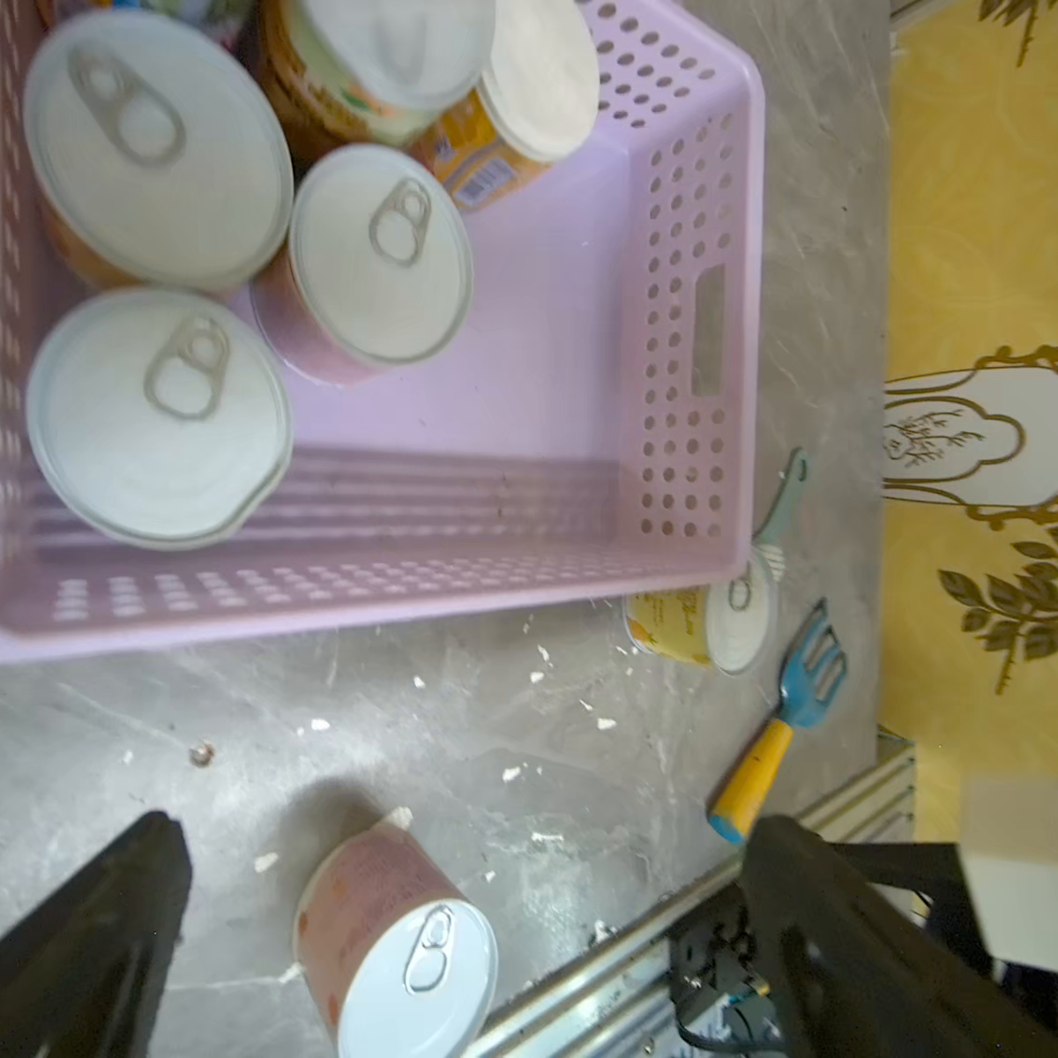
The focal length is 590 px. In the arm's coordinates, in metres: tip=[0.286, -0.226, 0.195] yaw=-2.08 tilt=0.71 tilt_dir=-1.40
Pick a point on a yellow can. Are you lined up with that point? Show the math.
Yellow can: at (700, 623)
Going straight down, the gripper lands at: (212, 622)
Error right in the image ≈ 0.255 m
Error up in the image ≈ -0.022 m
Image right, in the arm's axes = (cos(yaw), sin(yaw)) = (cos(-2.08), sin(-2.08)) = (-0.487, -0.873)
Image up, in the arm's axes = (-sin(yaw), cos(yaw)) = (0.873, -0.487)
Move = error right * image right + error up * image up = 0.255 * (-0.487, -0.873) + (-0.022) * (0.873, -0.487) = (-0.143, -0.212) m
Goal = tip + move = (0.286, -0.226) + (-0.143, -0.212) = (0.143, -0.438) m
Length of the move = sqrt((-0.143)^2 + (-0.212)^2) = 0.256 m
Lined up (within 0.02 m)? 0.256 >= 0.02, so no
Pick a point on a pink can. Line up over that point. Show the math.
Pink can: at (393, 935)
Going straight down, the gripper lands at: (212, 622)
Error right in the image ≈ 0.054 m
Error up in the image ≈ -0.115 m
Image right, in the arm's axes = (cos(yaw), sin(yaw)) = (cos(-2.08), sin(-2.08)) = (-0.487, -0.873)
Image up, in the arm's axes = (-sin(yaw), cos(yaw)) = (0.873, -0.487)
Move = error right * image right + error up * image up = 0.054 * (-0.487, -0.873) + (-0.115) * (0.873, -0.487) = (-0.127, 0.009) m
Goal = tip + move = (0.286, -0.226) + (-0.127, 0.009) = (0.159, -0.217) m
Length of the move = sqrt((-0.127)^2 + 0.009^2) = 0.127 m
Already lined up (within 0.02 m)? 0.127 >= 0.02, so no
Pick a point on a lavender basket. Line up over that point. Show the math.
Lavender basket: at (685, 384)
Going straight down, the gripper lands at: (212, 622)
Error right in the image ≈ 0.254 m
Error up in the image ≈ 0.109 m
Image right, in the arm's axes = (cos(yaw), sin(yaw)) = (cos(-2.08), sin(-2.08)) = (-0.487, -0.873)
Image up, in the arm's axes = (-sin(yaw), cos(yaw)) = (0.873, -0.487)
Move = error right * image right + error up * image up = 0.254 * (-0.487, -0.873) + 0.109 * (0.873, -0.487) = (-0.029, -0.275) m
Goal = tip + move = (0.286, -0.226) + (-0.029, -0.275) = (0.257, -0.501) m
Length of the move = sqrt((-0.029)^2 + (-0.275)^2) = 0.277 m
Already lined up (within 0.02 m)? 0.277 >= 0.02, so no
